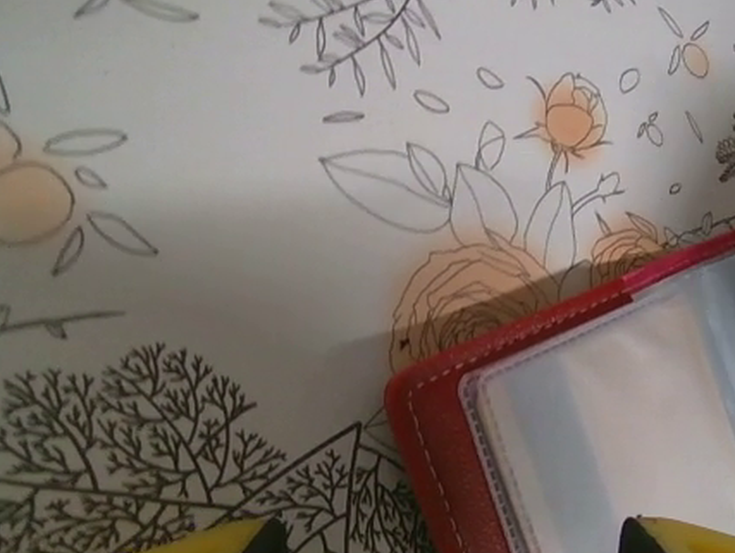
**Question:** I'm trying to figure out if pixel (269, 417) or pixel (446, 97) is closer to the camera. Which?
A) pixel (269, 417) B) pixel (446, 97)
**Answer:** A

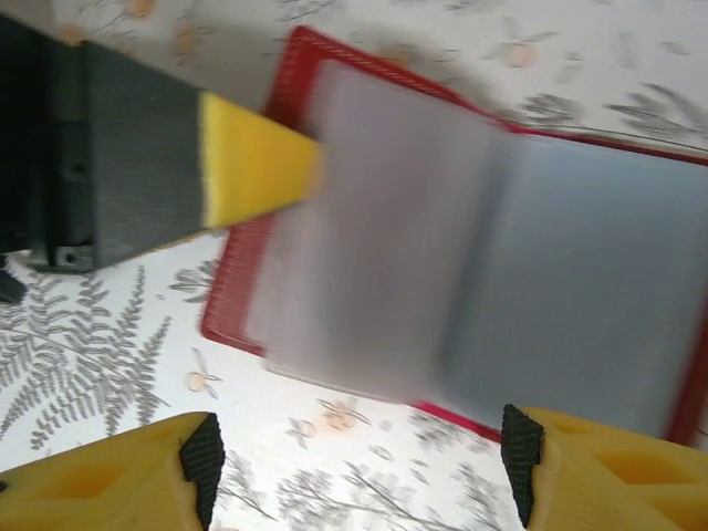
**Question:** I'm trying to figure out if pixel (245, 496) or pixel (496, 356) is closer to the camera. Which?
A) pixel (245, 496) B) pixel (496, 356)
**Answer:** B

